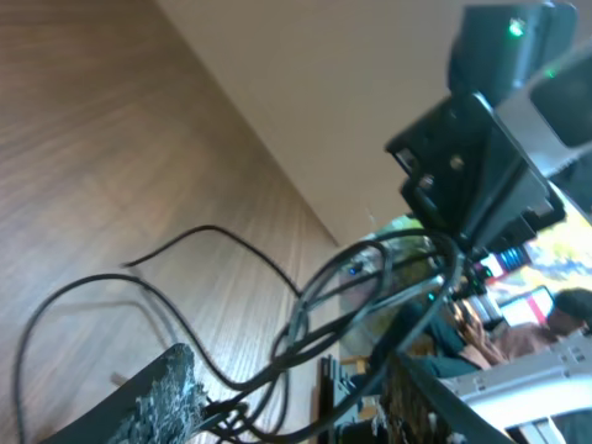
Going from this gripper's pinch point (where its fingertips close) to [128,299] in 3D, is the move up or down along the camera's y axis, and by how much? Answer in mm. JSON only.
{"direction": "down", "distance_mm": 40}

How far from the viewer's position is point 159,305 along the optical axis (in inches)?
16.32

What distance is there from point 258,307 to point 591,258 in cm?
243.8

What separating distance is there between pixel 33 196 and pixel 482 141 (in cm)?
35.9

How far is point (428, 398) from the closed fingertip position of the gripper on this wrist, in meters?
0.037

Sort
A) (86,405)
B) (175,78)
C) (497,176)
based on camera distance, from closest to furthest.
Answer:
(497,176), (86,405), (175,78)

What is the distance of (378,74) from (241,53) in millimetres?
275

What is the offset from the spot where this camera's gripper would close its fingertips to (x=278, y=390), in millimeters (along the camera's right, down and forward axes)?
(-22, 184, 421)

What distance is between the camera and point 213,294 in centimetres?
49.7

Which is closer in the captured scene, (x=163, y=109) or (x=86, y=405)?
(x=86, y=405)

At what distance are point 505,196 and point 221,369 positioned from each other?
36.0 cm

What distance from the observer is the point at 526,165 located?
0.205 m

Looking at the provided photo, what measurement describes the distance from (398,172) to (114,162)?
611 millimetres

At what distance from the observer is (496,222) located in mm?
189

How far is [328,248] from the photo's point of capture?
0.929 m

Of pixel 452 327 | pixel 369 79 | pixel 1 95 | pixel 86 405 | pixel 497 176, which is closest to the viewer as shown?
pixel 497 176

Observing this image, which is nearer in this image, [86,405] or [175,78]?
[86,405]

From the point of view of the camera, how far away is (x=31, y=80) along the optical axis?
16.01 inches

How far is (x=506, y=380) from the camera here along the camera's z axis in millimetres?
441

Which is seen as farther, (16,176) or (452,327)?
(452,327)

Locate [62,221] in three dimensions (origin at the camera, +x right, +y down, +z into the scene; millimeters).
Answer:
(-214, -1, 362)

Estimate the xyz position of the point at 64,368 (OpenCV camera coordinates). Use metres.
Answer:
(-0.177, 0.112, 0.303)

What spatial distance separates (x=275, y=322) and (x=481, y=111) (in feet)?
1.450

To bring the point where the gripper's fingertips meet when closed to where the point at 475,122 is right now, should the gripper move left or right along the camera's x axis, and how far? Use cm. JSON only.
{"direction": "right", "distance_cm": 10.1}

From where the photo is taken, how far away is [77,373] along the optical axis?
0.310 meters

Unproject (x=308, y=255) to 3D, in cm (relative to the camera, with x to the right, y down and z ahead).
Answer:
(2.6, 6.8, 81.0)

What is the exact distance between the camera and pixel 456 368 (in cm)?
161.5
